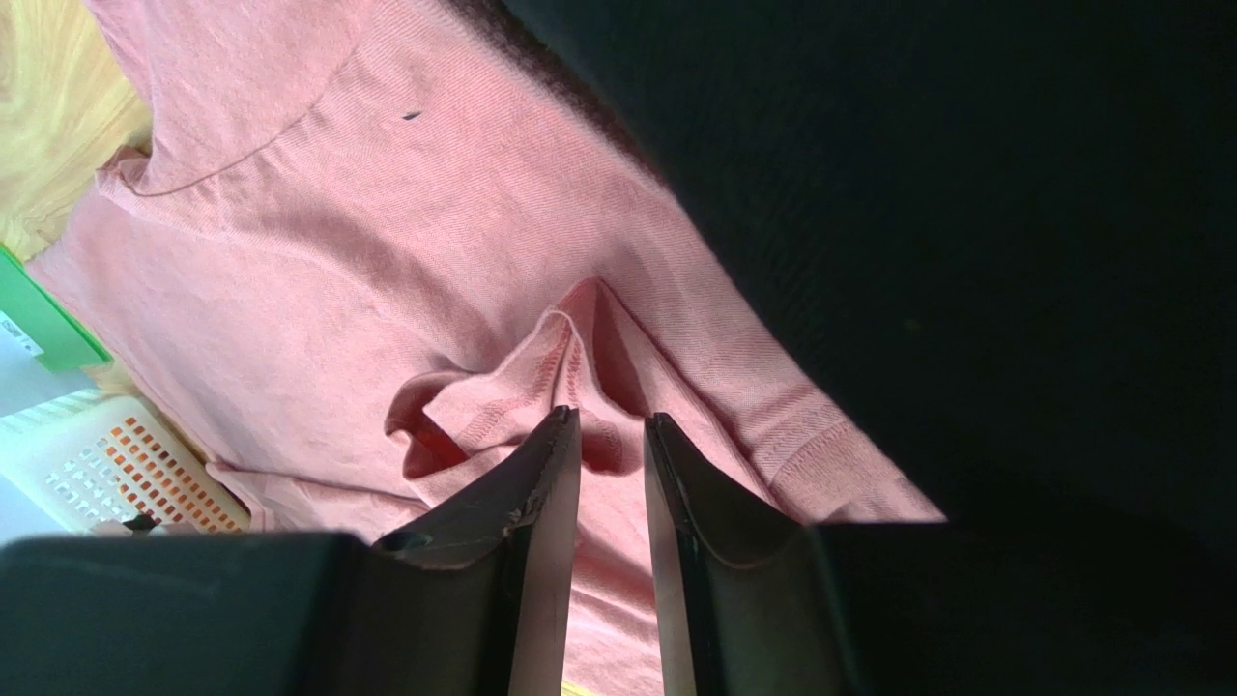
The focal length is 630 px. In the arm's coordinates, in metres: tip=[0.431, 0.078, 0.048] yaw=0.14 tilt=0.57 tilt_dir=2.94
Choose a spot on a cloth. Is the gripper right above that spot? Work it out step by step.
Cloth: at (384, 259)
Spot straight below the gripper: (668, 343)
Error right in the image: about -0.107 m
Error up in the image: about -0.004 m
Image right, in the arm's axes = (cos(yaw), sin(yaw)) = (cos(0.14), sin(0.14)) = (0.990, 0.140)
Image up, in the arm's axes = (-sin(yaw), cos(yaw)) = (-0.140, 0.990)
Move = error right * image right + error up * image up = -0.107 * (0.990, 0.140) + (-0.004) * (-0.140, 0.990) = (-0.105, -0.019) m
New position = tip + move = (0.431, 0.078) + (-0.105, -0.019) = (0.326, 0.059) m
Distance to move = sqrt((-0.105)^2 + (-0.019)^2) = 0.107 m
Lined up (within 0.02 m)? 0.107 >= 0.02, so no
